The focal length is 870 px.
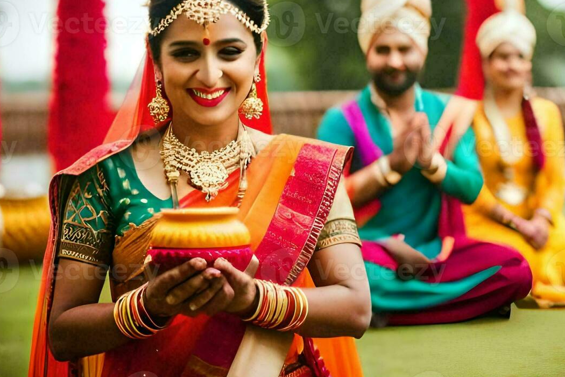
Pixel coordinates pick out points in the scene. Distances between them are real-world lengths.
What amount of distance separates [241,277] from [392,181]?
300 cm

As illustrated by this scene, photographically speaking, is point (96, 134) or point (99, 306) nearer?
point (99, 306)

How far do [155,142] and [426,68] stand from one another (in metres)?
8.32

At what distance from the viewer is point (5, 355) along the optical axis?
13.5 ft

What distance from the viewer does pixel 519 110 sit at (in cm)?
542

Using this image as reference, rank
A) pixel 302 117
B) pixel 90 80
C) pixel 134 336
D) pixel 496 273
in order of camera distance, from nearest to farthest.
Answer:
pixel 134 336, pixel 496 273, pixel 90 80, pixel 302 117

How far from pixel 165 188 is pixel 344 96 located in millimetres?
7759

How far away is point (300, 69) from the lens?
9958 millimetres

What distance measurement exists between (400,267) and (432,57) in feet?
19.3

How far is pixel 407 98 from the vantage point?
498cm

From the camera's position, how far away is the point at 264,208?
6.86 ft

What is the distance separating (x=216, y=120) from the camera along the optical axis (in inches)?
80.8

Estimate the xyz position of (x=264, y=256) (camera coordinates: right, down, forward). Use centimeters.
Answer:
(-4, 16, 203)

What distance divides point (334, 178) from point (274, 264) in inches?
10.8

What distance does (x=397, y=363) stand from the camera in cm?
391

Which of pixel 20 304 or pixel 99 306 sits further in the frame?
pixel 20 304

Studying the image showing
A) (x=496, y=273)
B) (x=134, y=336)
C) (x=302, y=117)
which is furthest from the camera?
(x=302, y=117)

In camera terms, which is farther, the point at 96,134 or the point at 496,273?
the point at 96,134

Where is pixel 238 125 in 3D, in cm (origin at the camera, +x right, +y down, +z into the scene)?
(-11, -16, 220)

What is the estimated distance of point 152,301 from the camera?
1.76 metres

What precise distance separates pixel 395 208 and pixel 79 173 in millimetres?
3079

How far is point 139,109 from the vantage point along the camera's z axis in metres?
2.31

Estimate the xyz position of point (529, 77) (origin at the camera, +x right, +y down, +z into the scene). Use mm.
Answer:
(1564, -701, 5424)
